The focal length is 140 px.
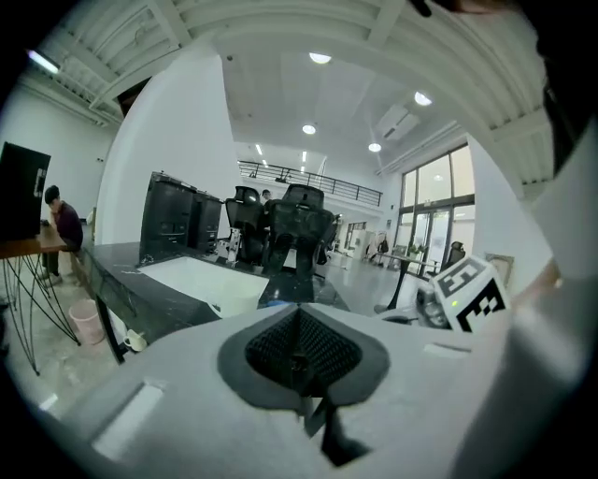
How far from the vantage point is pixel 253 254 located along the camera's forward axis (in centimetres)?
151.5

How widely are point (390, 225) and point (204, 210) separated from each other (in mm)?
6820

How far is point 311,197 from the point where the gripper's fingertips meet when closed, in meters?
0.991

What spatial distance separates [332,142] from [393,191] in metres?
3.649

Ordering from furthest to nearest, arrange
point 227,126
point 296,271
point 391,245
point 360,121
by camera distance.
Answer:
1. point 391,245
2. point 360,121
3. point 227,126
4. point 296,271

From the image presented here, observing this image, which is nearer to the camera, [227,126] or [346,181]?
[227,126]

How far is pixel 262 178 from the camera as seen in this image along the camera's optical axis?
20.320 ft

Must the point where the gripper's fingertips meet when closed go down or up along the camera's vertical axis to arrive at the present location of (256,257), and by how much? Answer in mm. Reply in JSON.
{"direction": "down", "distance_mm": 175}

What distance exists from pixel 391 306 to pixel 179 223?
2639 mm

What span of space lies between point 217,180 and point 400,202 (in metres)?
7.059

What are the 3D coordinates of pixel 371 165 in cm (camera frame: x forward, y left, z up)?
(579.1, -339.9, 339.1)

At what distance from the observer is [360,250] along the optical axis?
6.232 m

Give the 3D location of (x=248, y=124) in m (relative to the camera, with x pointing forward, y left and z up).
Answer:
(4.851, 2.159, 4.758)

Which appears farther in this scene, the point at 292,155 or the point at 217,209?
the point at 292,155

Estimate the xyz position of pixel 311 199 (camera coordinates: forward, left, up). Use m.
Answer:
(1.037, -0.094, 0.282)

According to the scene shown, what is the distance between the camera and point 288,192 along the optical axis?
1.083m

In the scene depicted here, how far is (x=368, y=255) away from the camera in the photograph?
19.702 feet

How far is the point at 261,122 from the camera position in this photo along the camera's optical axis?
15.692 ft

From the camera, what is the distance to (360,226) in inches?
255.69

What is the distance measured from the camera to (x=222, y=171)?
2.788 metres

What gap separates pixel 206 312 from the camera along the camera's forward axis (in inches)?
10.10

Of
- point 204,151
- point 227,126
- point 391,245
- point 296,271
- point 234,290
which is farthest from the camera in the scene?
point 391,245

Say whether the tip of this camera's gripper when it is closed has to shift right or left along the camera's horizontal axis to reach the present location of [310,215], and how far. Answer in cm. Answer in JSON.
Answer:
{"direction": "right", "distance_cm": 8.0}

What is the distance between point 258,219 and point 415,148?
616.9 cm

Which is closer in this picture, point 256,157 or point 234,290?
point 234,290

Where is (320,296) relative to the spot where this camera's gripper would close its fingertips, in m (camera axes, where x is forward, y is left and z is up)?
(0.404, -0.076, -0.173)

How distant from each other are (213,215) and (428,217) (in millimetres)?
6406
